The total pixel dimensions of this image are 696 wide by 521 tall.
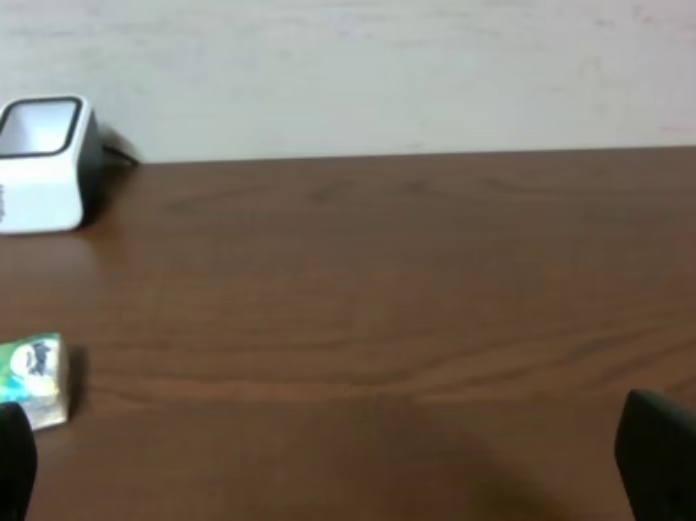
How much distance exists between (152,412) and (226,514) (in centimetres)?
8.0

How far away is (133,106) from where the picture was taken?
56.6 centimetres

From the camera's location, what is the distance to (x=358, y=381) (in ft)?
1.084

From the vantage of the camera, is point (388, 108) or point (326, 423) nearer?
point (326, 423)

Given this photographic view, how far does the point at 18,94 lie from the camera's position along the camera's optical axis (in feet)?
1.811

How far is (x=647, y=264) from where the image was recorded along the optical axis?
427mm

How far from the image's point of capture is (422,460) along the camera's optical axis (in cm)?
28.5

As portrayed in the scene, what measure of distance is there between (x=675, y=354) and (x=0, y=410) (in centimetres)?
36.1

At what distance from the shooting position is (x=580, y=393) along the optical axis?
12.68 inches

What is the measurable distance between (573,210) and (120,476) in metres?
0.405

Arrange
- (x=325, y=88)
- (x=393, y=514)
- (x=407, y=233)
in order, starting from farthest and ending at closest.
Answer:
(x=325, y=88) > (x=407, y=233) > (x=393, y=514)

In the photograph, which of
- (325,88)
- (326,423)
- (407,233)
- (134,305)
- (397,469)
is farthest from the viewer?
(325,88)

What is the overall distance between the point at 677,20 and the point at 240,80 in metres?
0.424

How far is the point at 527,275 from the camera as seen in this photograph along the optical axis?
418 mm

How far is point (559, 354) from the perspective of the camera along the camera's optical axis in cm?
34.8

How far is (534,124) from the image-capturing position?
1.971 ft

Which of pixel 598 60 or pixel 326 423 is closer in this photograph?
pixel 326 423

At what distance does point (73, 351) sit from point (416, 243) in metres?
0.260

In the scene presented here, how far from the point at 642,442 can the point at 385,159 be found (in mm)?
524

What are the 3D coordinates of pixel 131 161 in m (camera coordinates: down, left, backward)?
(-0.107, 0.233, -0.597)

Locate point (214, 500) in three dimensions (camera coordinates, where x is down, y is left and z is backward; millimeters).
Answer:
(112, 63, -266)

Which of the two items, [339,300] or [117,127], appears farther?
[117,127]

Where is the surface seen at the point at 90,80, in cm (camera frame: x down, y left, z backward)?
(-18.0, 25.6, -54.9)
